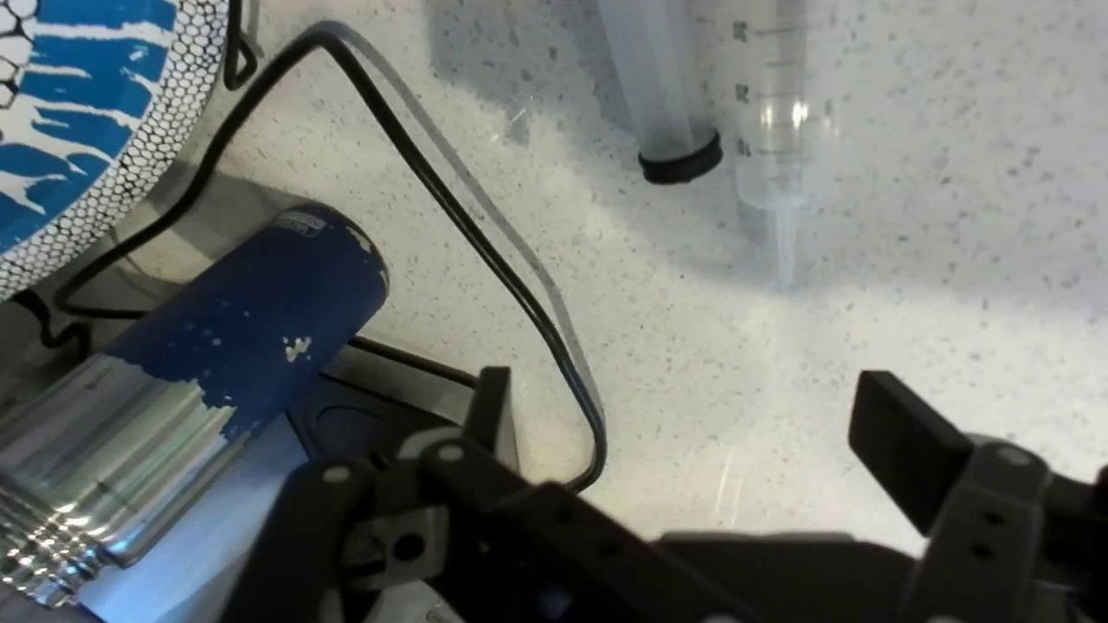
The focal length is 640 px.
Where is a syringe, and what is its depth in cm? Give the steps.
Pixel: (775, 118)
Edges: (739, 142), (803, 142)
Apparent span = 803 - 739 = 64 px
True span ≈ 2.1 cm
Depth = focal length * true span / apparent span = 640 * 2.1 / 64 = 21.0 cm
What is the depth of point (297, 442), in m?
0.468
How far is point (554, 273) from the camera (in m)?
0.302
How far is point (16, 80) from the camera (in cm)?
25.9
